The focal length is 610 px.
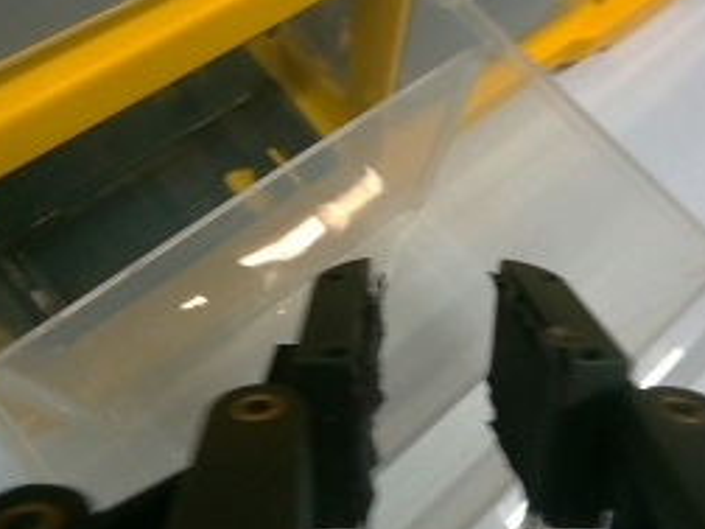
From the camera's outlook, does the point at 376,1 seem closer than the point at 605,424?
No

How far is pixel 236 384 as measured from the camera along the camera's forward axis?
195 mm

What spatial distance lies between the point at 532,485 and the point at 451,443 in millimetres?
117

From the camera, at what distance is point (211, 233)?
115 mm

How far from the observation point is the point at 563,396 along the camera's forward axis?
0.075 m

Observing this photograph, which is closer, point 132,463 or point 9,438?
point 9,438

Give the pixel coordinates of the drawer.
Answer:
(597, 219)

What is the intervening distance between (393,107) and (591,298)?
13.0cm

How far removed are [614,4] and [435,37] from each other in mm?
140

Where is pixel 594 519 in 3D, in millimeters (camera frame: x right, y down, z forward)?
(33, 34, 79)

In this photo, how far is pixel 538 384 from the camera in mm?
80

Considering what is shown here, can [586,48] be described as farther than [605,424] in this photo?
Yes

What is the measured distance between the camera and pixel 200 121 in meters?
0.208

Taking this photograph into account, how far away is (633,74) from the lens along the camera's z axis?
261 mm

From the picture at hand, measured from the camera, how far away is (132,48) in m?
0.101

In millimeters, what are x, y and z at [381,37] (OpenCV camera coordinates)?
(8, -58, 157)

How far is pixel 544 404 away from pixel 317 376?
3.0 cm

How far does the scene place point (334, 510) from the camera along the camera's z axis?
0.259ft
